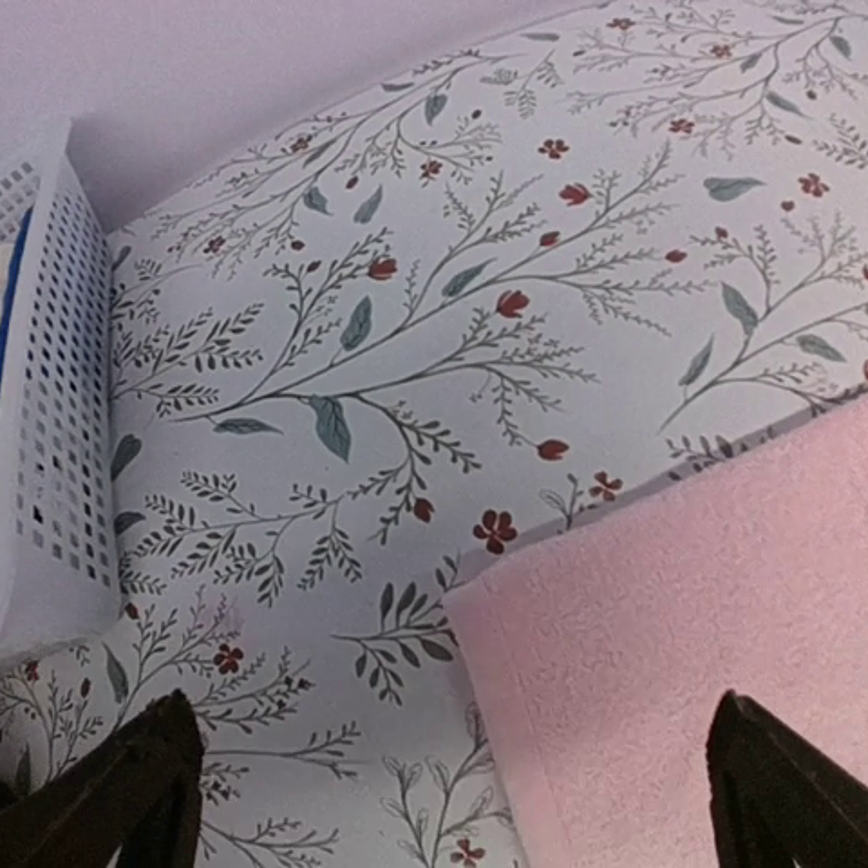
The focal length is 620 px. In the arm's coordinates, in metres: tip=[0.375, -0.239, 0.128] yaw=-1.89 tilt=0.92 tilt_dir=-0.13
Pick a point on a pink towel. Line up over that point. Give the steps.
Pink towel: pixel (841, 574)
Going straight down, the gripper lands at: (536, 720)
Gap right in the image ≈ 0.116 m
Gap up in the image ≈ 0.041 m
Image right, in the arm's axes = (cos(yaw), sin(yaw)) = (cos(-1.89), sin(-1.89)) = (-0.314, -0.949)
Image up, in the arm's axes = (-sin(yaw), cos(yaw)) = (0.949, -0.314)
Move = gap right · image right + gap up · image up = 0.116 · (-0.314, -0.949) + 0.041 · (0.949, -0.314) = (0.002, -0.123) m
Goal = tip + move = (0.375, -0.239) + (0.002, -0.123) = (0.377, -0.362) m
Distance to move = √(0.002² + (-0.123)²) = 0.123 m
Lined up already (within 0.02 m)? 0.123 ≥ 0.02, so no
